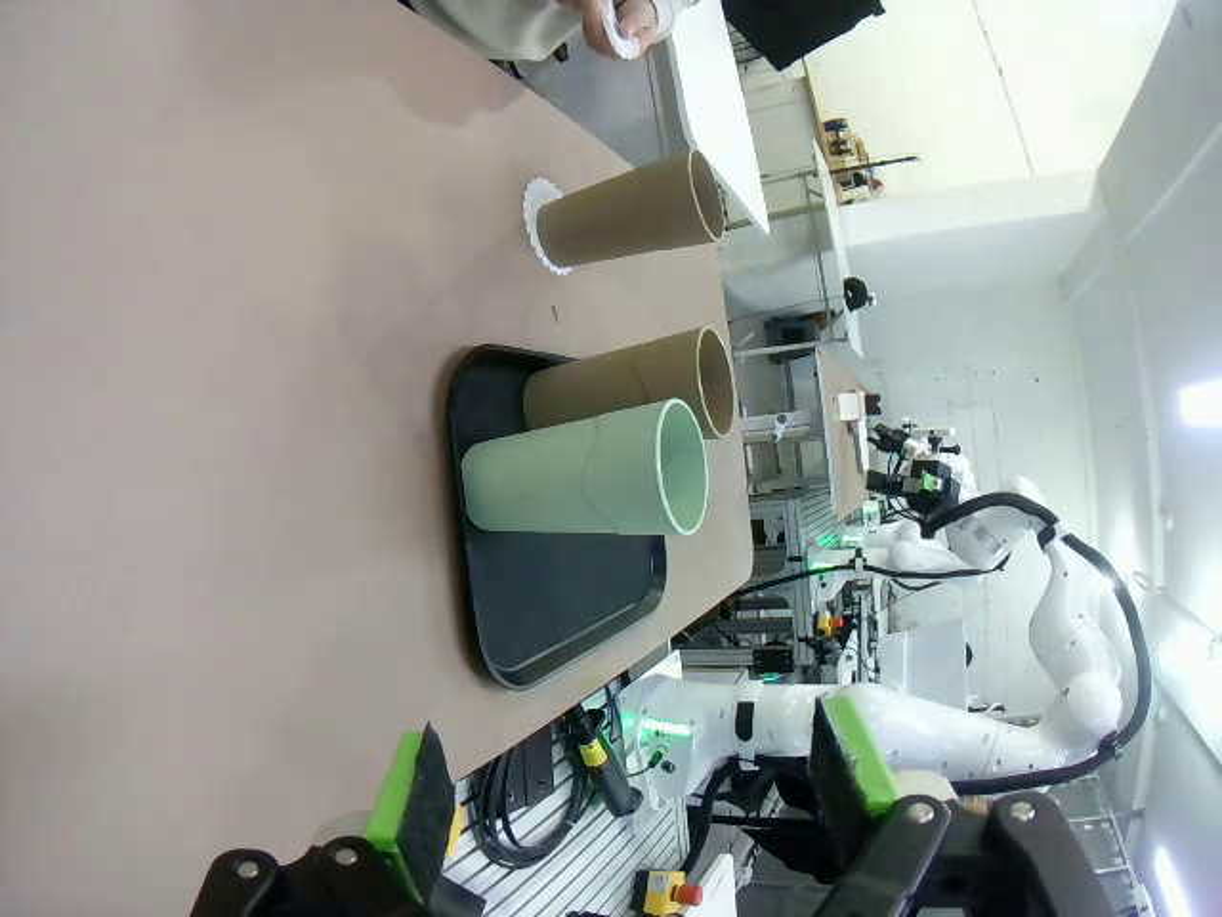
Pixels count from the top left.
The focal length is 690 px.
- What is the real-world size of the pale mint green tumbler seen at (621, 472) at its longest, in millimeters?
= 170
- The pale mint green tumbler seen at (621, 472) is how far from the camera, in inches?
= 16.1
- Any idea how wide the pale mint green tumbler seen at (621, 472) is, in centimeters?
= 7.1
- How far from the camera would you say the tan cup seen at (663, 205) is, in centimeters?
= 54.4
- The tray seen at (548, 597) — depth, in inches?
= 22.5
